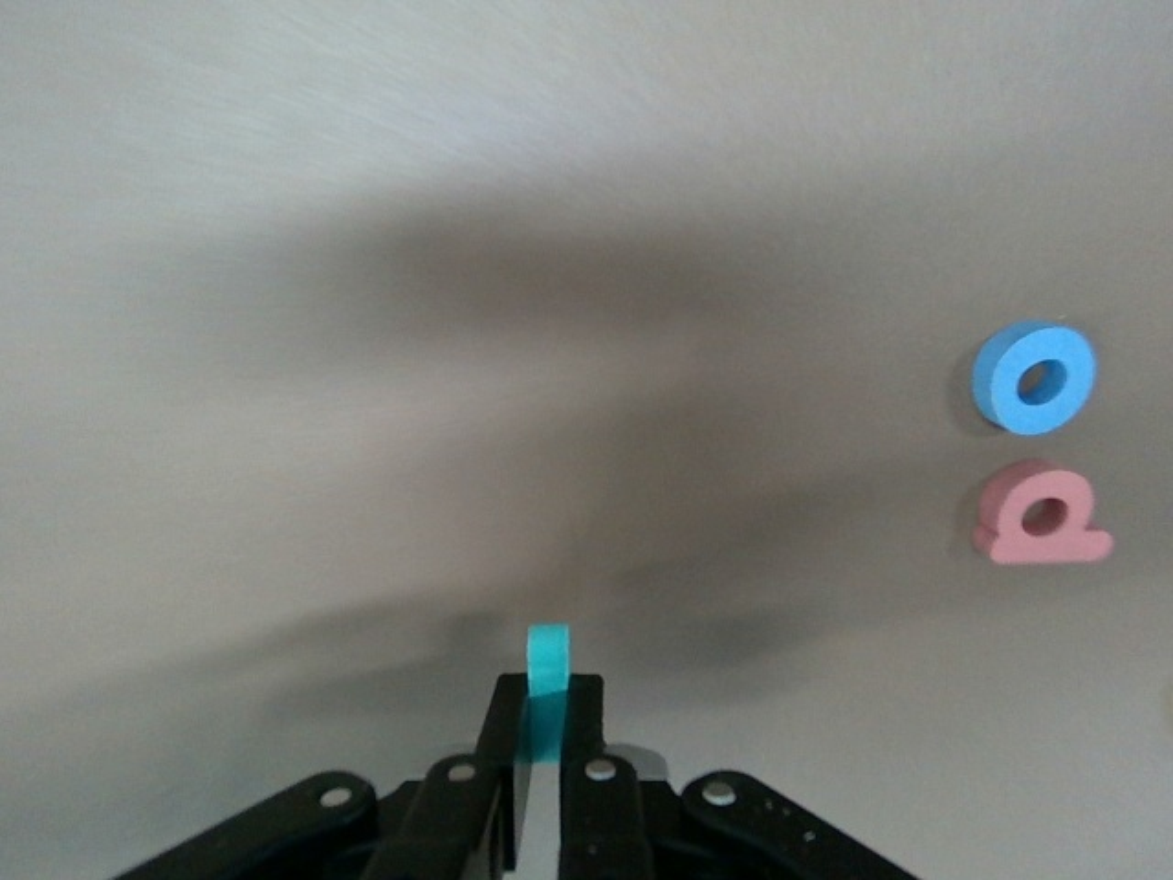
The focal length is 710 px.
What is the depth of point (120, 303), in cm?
13.7
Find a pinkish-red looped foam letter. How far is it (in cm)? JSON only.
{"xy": [1036, 486], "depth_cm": 16.7}
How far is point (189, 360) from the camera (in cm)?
14.3
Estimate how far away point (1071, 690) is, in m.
0.199
